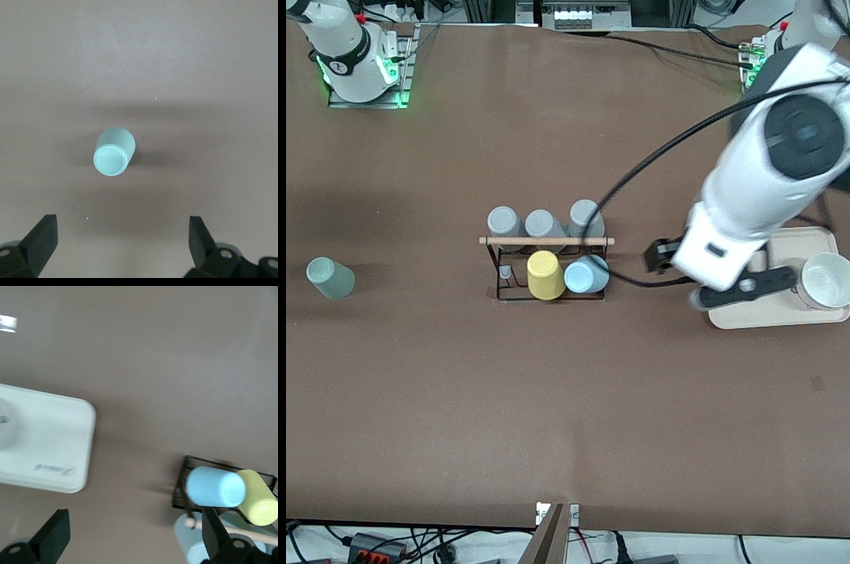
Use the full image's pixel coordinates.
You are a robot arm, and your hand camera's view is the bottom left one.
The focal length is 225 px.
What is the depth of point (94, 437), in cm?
50.8
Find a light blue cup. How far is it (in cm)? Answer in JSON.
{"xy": [216, 485], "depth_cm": 36.9}
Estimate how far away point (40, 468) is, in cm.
51.5
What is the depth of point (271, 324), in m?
0.473
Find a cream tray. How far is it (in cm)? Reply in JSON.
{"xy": [52, 448], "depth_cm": 50.7}
